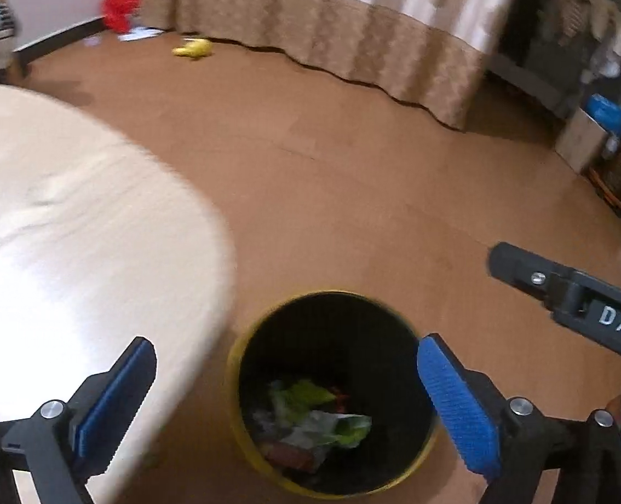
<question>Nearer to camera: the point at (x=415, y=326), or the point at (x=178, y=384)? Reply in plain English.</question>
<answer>For the point at (x=415, y=326) versus the point at (x=178, y=384), closer to the camera is the point at (x=178, y=384).</answer>
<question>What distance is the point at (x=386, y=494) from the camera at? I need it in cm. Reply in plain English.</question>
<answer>The range from the camera to the point at (x=386, y=494) is 47.1 cm.</answer>
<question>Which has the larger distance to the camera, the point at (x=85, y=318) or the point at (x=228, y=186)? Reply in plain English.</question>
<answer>Of the point at (x=85, y=318) and the point at (x=228, y=186), the one farther from the camera is the point at (x=228, y=186).</answer>
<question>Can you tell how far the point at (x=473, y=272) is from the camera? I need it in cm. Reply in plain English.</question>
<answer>Along the camera's viewing axis, the point at (x=473, y=272) is 85.5 cm out.</answer>
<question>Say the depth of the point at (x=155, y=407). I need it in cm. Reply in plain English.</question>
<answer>The point at (x=155, y=407) appears at a camera distance of 11.7 cm.</answer>
